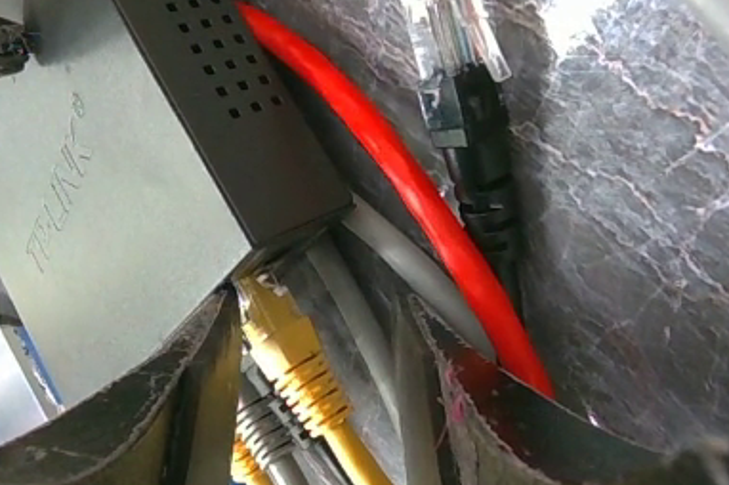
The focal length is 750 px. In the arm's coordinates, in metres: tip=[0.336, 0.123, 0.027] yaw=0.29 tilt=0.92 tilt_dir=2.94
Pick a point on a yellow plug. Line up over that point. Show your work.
Yellow plug: at (285, 346)
Going straight down, the gripper lands at: (385, 278)
Error right in the image ≈ -0.003 m
Error up in the image ≈ -0.006 m
Image right, in the arm's axes = (cos(yaw), sin(yaw)) = (cos(0.29), sin(0.29)) = (0.958, 0.286)
Image up, in the arm's axes = (-sin(yaw), cos(yaw)) = (-0.286, 0.958)
Move = error right × image right + error up × image up = -0.003 × (0.958, 0.286) + (-0.006) × (-0.286, 0.958) = (-0.001, -0.007) m
Target = tip + move = (0.336, 0.123) + (-0.001, -0.007) = (0.335, 0.116) m
Length of the move = √((-0.001)² + (-0.007)²) = 0.007 m
Lined up already (within 0.02 m)? 0.007 < 0.02, so yes
